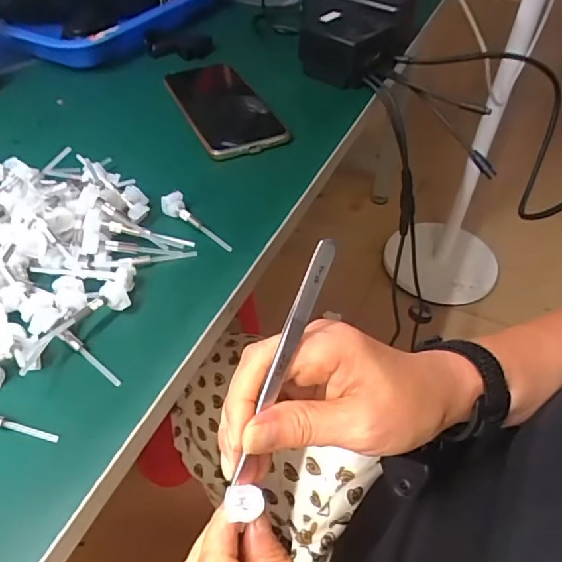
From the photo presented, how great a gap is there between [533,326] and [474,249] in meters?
1.064

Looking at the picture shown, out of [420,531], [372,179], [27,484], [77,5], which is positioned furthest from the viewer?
[372,179]

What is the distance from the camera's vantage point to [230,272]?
350 millimetres

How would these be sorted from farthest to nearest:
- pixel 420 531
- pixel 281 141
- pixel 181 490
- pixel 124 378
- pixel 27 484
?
pixel 181 490
pixel 281 141
pixel 420 531
pixel 124 378
pixel 27 484

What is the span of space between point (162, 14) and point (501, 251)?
127.7 centimetres

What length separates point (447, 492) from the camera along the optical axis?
328mm

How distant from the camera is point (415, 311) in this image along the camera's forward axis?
67.3 cm

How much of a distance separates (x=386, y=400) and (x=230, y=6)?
0.581m

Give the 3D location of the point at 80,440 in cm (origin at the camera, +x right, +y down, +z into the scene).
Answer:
(-10.6, 8.4, 26.3)

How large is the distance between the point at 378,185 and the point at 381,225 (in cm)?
13.6

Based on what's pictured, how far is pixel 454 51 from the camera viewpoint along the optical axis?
1.168 meters

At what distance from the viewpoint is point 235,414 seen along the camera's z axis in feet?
0.756

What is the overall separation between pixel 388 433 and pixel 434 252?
112.4cm

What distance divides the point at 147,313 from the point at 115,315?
0.019 meters

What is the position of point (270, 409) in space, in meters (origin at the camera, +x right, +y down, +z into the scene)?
(-0.005, 0.060, 0.234)

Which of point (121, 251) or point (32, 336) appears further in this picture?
point (121, 251)

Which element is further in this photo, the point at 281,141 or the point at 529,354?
the point at 281,141

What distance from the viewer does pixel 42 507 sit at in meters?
0.246

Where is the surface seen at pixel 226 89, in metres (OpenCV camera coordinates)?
(-0.081, -0.287, 0.748)

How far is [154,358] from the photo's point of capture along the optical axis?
0.977 ft

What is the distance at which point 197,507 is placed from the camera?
80.2 centimetres

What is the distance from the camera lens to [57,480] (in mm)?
253

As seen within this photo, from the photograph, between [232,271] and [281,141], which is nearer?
[232,271]
